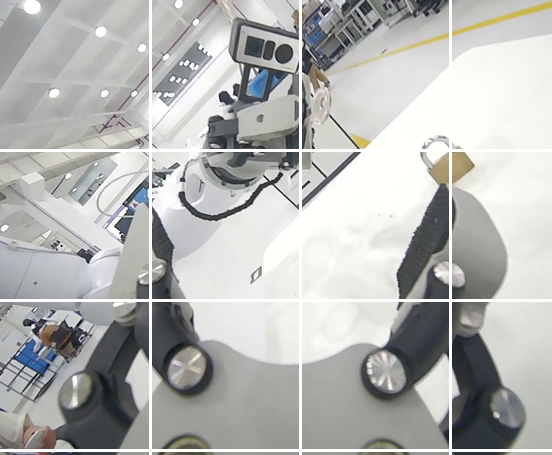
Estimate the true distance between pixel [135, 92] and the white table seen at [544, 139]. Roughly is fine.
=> 6513 millimetres
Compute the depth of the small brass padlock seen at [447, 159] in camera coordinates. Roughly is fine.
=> 295 millimetres
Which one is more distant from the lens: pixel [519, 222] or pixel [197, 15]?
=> pixel [197, 15]
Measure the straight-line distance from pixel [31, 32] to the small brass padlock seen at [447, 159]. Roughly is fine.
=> 4655 millimetres
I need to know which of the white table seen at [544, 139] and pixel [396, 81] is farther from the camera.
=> pixel [396, 81]
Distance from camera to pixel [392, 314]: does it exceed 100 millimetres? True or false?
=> true
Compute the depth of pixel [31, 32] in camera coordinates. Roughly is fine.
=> 2722 millimetres
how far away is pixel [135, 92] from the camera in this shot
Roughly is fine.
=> 5172 millimetres
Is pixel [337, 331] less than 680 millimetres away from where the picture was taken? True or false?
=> true
